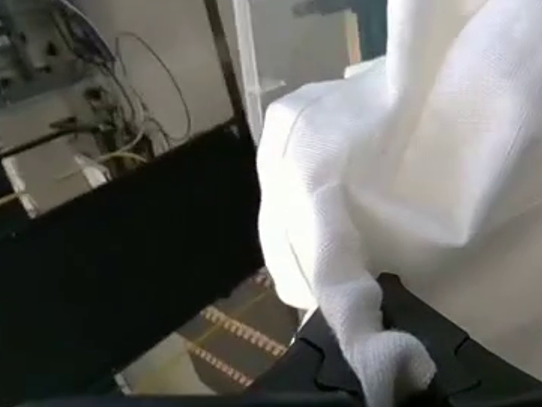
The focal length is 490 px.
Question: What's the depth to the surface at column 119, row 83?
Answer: 9 feet

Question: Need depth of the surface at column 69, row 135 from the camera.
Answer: 9 feet

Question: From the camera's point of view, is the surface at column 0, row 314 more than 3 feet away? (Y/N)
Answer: Y

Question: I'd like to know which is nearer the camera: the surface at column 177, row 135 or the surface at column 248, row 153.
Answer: The surface at column 248, row 153

